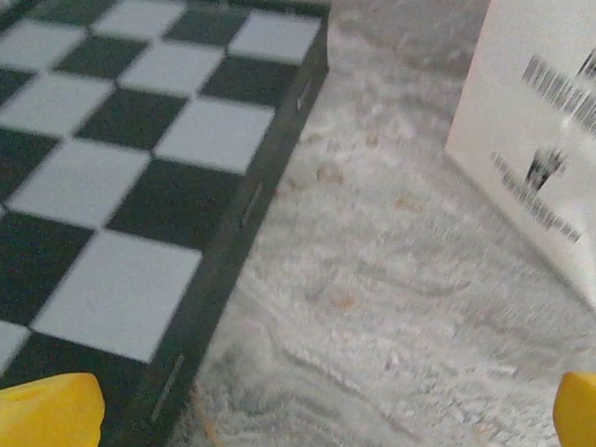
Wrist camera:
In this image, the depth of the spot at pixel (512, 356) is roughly 17 centimeters.
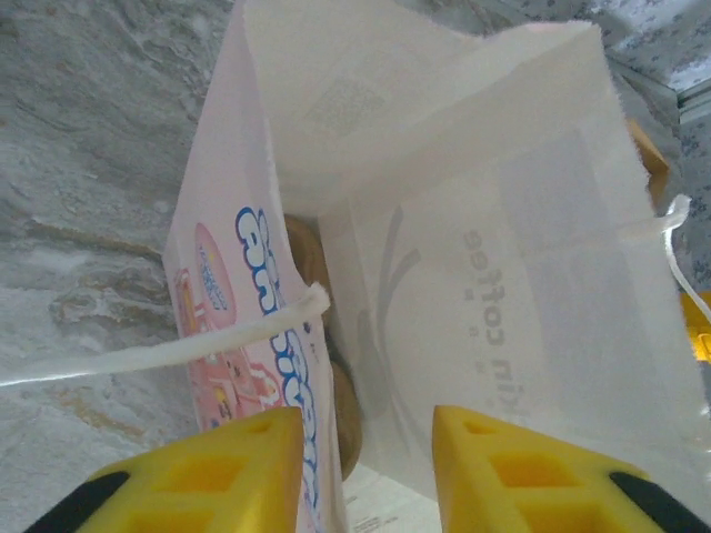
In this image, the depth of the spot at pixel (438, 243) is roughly 22 centimeters.
